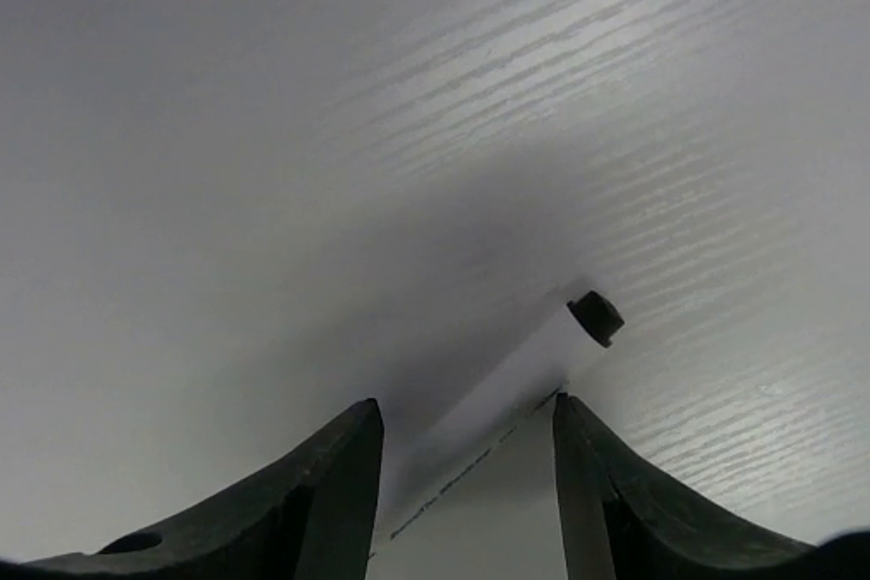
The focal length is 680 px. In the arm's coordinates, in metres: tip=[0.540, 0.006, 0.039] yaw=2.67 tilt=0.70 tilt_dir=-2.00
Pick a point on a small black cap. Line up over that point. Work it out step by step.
Small black cap: pixel (596, 318)
Going straight down, the gripper lands at: (469, 401)
Offset right in the picture ≈ 0.029 m
Offset up in the picture ≈ 0.019 m
Picture right, in the arm's axes = (cos(yaw), sin(yaw)) = (cos(2.67), sin(2.67)) = (-0.891, 0.454)
Picture up, in the arm's axes = (-sin(yaw), cos(yaw)) = (-0.454, -0.891)
Move = offset right × picture right + offset up × picture up = 0.029 × (-0.891, 0.454) + 0.019 × (-0.454, -0.891) = (-0.034, -0.004) m
Goal = tip + move = (0.540, 0.006) + (-0.034, -0.004) = (0.506, 0.002) m
Length of the move = √((-0.034)² + (-0.004)²) = 0.034 m
Lined up to begin with (within 0.02 m)? 0.034 ≥ 0.02, so no
